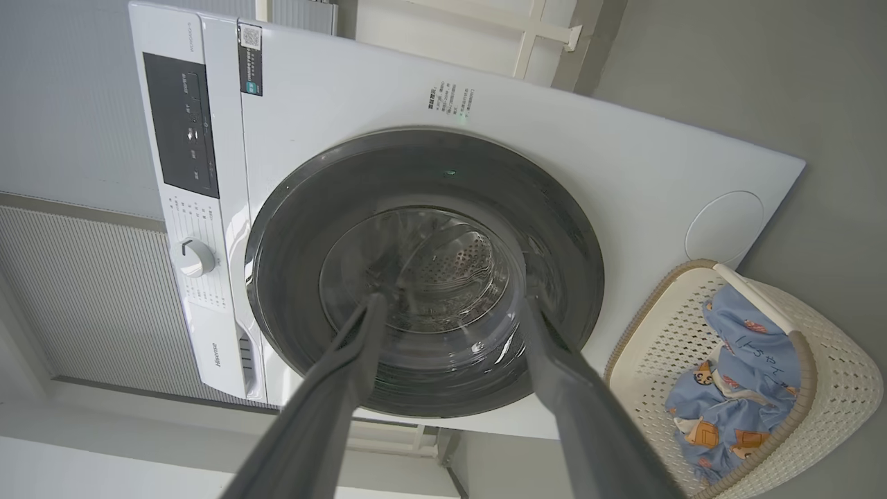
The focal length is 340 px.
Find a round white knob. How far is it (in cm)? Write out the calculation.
Pixel: (192, 254)
Edges: (182, 241), (204, 274)
Size in the image = sqrt((204 - 182)**2 + (274 - 241)**2) = 40 px
Real size ~ 4.8 cm
Distance from the camera = focal length * real size / size in the image = 340 * 4.8 / 40 = 40.8 cm
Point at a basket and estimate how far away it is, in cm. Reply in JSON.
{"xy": [666, 342], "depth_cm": 49.7}
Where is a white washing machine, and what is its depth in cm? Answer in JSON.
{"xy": [321, 134], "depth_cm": 37.0}
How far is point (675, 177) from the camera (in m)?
0.40
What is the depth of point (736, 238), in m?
0.44
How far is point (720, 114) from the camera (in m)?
0.56
